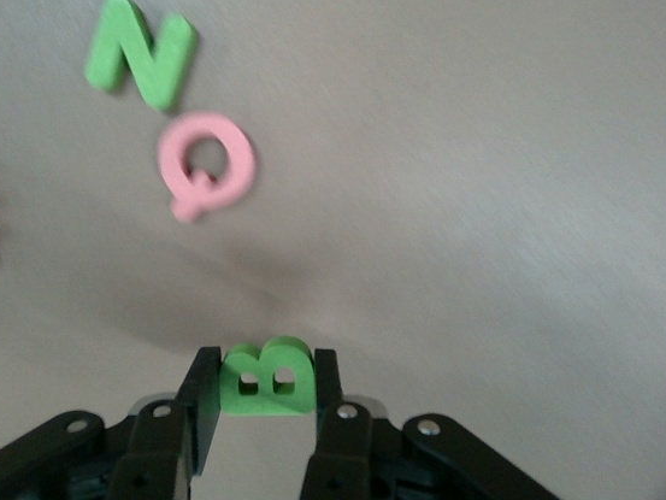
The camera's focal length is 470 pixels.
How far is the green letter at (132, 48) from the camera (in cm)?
15.2
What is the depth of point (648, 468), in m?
0.20
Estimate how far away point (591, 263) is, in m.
0.18
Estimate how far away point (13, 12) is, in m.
0.16
